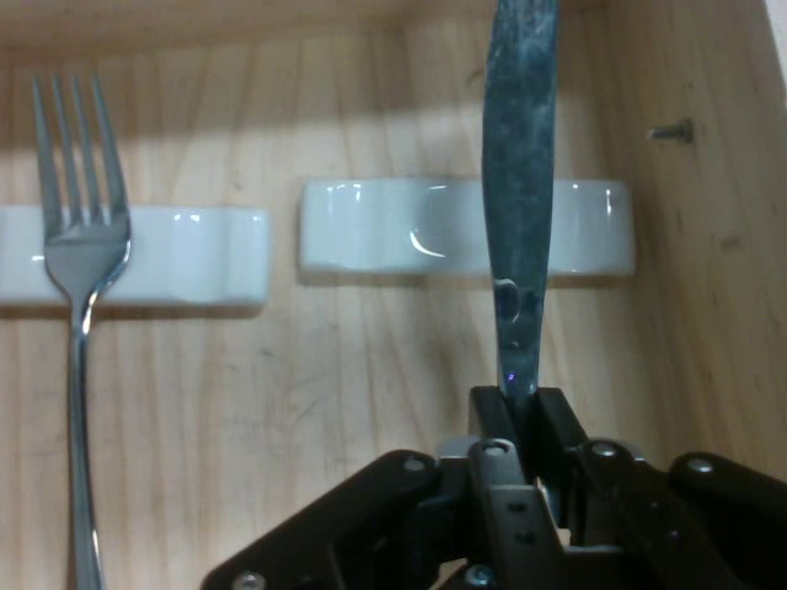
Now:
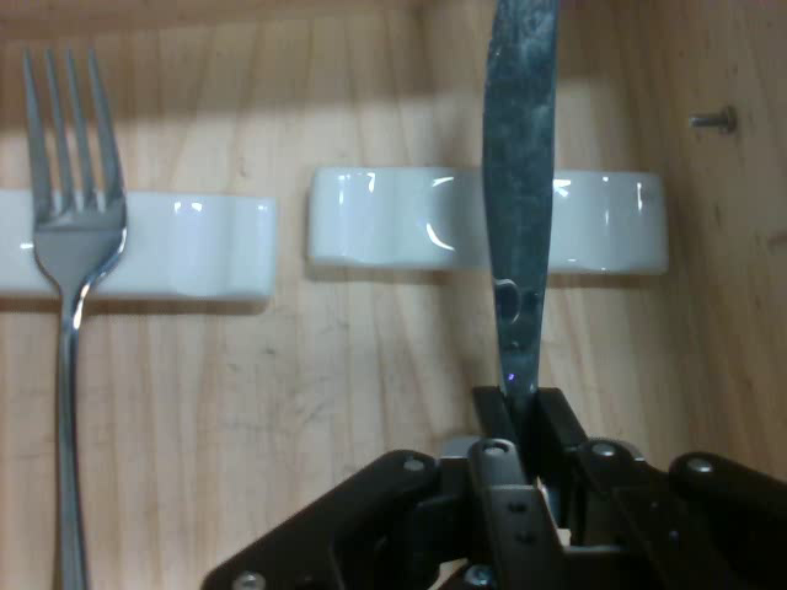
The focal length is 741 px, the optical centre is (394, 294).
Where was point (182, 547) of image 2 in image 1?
[186, 535]
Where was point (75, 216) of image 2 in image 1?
[82, 230]
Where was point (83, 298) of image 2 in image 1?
[91, 305]
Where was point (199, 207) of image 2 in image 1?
[198, 218]
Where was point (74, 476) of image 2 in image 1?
[85, 471]
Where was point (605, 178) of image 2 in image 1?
[575, 186]
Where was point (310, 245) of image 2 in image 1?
[302, 252]
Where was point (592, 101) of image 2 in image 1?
[564, 114]
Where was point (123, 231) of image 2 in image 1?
[127, 243]
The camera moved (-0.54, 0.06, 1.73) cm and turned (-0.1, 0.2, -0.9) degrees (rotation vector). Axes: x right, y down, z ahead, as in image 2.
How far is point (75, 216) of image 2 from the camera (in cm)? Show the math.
Match in image 1: (82, 230)
Lens distortion: small
Without the rotation = (82, 230) rotated by (0.1, -0.2, 0.9) degrees = (80, 224)
Disparity in y = 224 - 216 = 8 px, too small to triangulate
Estimated depth ≈ 23.3 cm
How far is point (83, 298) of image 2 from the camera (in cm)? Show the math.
Match in image 1: (91, 305)
Lens distortion: small
Without the rotation = (91, 305) rotated by (0.1, -0.2, 0.9) degrees = (88, 299)
Disparity in x = 88 - 83 = 5 px, too small to triangulate
Estimated depth ≈ 23.2 cm
